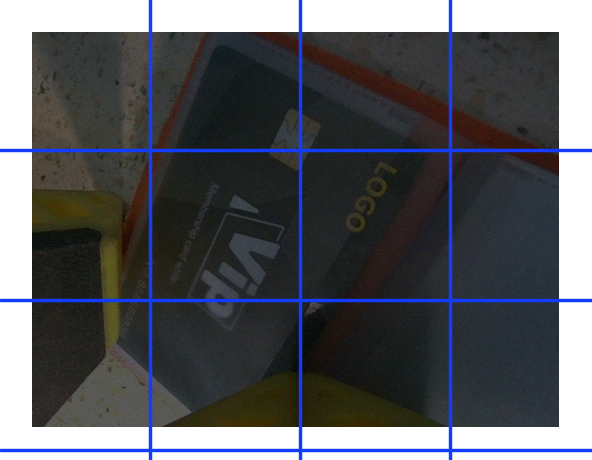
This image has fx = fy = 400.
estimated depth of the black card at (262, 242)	88 mm
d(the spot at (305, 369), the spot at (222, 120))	59 mm
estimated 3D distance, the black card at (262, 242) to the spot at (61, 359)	50 mm
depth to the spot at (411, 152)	75 mm
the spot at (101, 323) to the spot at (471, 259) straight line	81 mm
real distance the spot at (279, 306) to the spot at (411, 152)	42 mm
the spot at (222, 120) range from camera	91 mm
